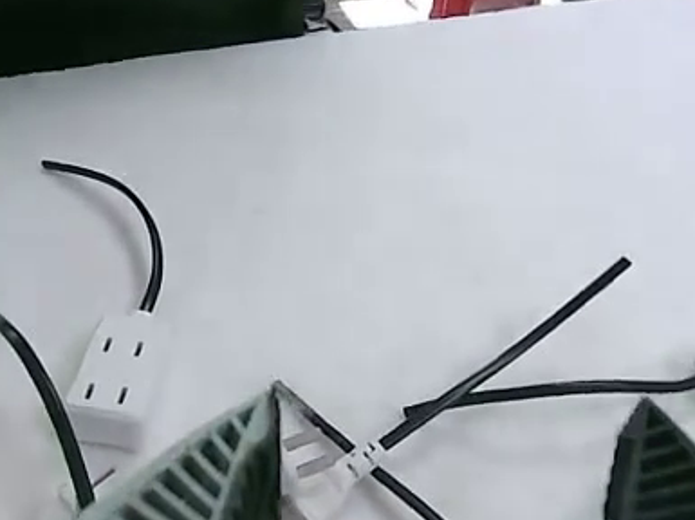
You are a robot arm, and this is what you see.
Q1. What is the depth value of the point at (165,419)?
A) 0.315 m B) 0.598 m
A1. A

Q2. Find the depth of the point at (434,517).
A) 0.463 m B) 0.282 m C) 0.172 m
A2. B

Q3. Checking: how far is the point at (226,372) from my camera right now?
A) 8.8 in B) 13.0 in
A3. B

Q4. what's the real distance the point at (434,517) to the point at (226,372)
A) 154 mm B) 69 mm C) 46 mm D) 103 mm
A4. D

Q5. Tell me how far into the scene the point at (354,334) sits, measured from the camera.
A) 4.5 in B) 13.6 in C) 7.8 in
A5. B

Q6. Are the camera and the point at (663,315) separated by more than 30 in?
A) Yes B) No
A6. B

